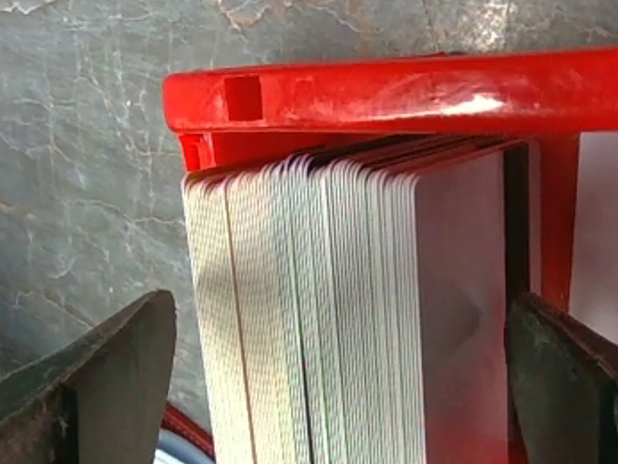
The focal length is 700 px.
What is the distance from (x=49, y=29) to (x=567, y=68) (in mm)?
202

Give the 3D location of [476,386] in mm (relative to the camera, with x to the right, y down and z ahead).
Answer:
(35, 33, 147)

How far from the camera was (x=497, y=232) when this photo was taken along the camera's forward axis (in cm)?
14.7

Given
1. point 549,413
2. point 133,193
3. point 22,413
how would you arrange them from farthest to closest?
1. point 133,193
2. point 549,413
3. point 22,413

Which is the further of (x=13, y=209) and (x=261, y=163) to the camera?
(x=13, y=209)

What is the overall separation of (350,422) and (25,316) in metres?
0.189

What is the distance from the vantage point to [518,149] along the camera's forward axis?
0.152m

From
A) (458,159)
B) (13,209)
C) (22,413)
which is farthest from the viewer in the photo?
(13,209)

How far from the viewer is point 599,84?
0.084 m

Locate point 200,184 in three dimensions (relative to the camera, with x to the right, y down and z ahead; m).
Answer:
(-0.023, -0.010, 0.149)

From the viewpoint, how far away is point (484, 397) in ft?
0.490

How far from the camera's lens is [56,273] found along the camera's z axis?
0.271 metres

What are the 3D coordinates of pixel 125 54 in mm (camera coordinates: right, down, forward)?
(-58, -57, 226)

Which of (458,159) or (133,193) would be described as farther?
(133,193)

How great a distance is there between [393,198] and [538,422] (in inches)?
1.87

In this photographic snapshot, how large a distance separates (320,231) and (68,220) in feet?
0.501

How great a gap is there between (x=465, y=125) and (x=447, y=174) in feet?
0.120

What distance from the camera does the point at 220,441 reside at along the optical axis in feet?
0.534

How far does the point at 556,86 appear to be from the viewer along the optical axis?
8.6cm

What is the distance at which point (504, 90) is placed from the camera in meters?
0.090

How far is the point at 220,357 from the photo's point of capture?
6.14 inches

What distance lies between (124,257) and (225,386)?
0.106 m

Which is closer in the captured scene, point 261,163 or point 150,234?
point 261,163
